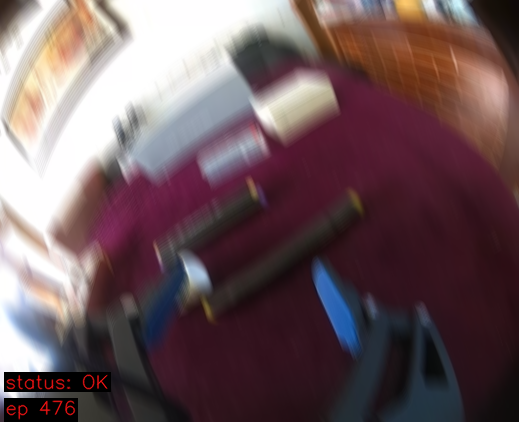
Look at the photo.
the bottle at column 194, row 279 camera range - 16 centimetres.
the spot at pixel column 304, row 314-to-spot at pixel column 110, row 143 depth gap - 132 centimetres.
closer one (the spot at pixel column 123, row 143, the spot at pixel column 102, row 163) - The spot at pixel column 123, row 143.
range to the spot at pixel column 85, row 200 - 124 centimetres.
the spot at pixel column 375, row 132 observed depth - 17 centimetres.
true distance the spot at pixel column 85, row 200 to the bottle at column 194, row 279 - 170 centimetres.
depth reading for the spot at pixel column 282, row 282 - 14 centimetres.
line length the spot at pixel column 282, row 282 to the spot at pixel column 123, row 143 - 168 centimetres.
